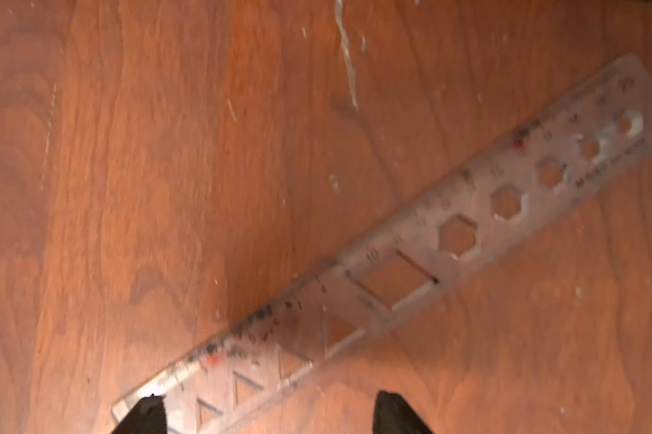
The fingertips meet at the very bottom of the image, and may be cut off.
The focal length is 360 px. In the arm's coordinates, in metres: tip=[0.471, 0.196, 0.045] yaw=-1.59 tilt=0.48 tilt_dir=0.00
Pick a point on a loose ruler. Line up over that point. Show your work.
Loose ruler: pixel (304, 312)
Spot straight below the gripper: (279, 371)
Gap right in the picture ≈ 0.009 m
Gap up in the picture ≈ 0.019 m
Picture right, in the arm's axes = (cos(yaw), sin(yaw)) = (cos(-1.59), sin(-1.59)) = (-0.019, -1.000)
Picture up, in the arm's axes = (-sin(yaw), cos(yaw)) = (1.000, -0.019)
Move = gap right × picture right + gap up × picture up = 0.009 × (-0.019, -1.000) + 0.019 × (1.000, -0.019) = (0.019, -0.009) m
Target = tip + move = (0.471, 0.196) + (0.019, -0.009) = (0.490, 0.187) m
Distance to move = √(0.019² + (-0.009)²) = 0.021 m
Already lined up (within 0.02 m)? 0.021 ≥ 0.02, so no
